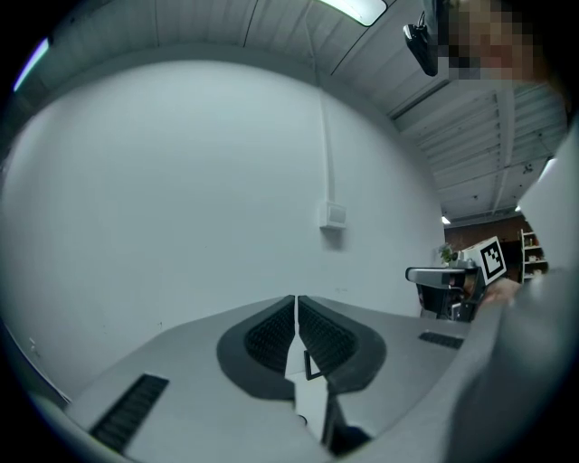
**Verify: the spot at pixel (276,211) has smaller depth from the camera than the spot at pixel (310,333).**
no

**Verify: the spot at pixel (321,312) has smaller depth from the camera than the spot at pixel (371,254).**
yes

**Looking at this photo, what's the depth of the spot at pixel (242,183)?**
roughly 15 inches

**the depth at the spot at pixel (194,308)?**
roughly 12 inches

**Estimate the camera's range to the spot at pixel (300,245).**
roughly 17 inches

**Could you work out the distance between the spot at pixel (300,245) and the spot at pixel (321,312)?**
roughly 14 inches

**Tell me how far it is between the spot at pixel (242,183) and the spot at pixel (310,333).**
roughly 16 inches

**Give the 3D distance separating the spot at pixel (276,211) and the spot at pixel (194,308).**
roughly 14 inches

